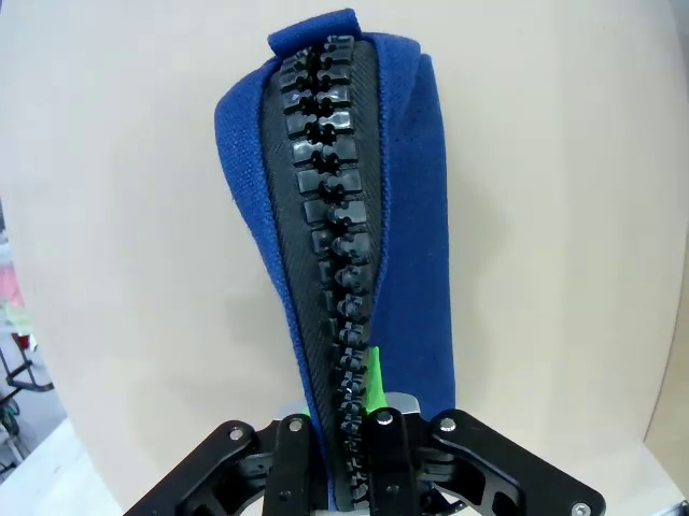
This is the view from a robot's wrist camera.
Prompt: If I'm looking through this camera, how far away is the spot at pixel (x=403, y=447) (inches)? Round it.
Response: 4 in.

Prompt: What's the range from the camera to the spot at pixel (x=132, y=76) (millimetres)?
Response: 185 mm.

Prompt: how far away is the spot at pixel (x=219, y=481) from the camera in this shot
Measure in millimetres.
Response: 90 mm.

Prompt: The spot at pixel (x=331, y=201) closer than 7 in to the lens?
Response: Yes.

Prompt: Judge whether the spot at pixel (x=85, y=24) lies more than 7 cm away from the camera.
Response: Yes.

